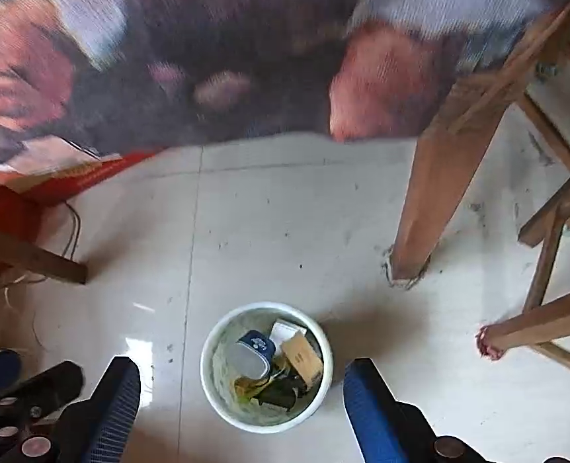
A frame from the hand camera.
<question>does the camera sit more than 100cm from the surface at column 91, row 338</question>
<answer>No</answer>
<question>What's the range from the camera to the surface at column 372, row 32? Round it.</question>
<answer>15cm</answer>
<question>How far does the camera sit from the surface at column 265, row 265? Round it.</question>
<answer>77cm</answer>
